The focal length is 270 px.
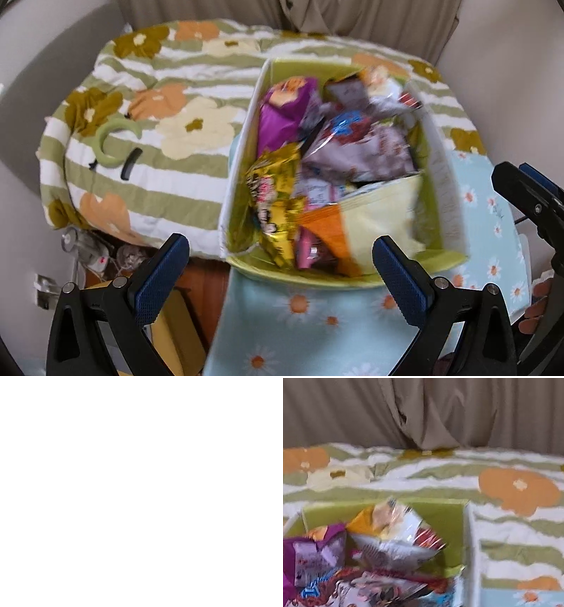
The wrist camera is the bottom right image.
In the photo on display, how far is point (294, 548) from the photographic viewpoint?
264mm

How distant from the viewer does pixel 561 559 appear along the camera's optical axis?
652mm

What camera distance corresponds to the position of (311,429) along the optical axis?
126.1 centimetres

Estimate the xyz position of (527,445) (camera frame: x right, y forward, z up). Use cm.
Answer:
(54.9, 133.1, 27.1)

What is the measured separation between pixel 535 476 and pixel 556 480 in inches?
3.68

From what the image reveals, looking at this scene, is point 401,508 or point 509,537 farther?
point 509,537

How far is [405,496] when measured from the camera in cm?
91.1

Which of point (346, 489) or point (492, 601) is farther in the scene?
point (346, 489)

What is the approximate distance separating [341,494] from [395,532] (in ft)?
2.310

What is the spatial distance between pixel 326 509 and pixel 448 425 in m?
0.978

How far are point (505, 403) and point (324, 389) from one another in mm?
850

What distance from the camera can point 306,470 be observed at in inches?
42.34

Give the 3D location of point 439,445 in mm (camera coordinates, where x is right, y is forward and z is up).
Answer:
(77, 1207, 217)

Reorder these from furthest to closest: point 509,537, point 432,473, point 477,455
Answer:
point 477,455
point 432,473
point 509,537

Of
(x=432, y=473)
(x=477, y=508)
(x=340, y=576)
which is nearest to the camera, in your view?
(x=340, y=576)

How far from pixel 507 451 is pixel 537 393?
0.369m

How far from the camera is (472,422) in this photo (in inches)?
48.70

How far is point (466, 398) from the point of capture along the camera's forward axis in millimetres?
1190

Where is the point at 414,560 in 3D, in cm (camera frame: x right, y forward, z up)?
(-0.9, 27.0, -7.0)

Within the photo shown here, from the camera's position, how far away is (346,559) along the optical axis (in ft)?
0.921

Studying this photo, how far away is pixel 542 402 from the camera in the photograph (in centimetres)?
121.2

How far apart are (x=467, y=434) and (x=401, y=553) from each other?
3.531ft

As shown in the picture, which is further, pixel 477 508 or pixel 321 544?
pixel 477 508
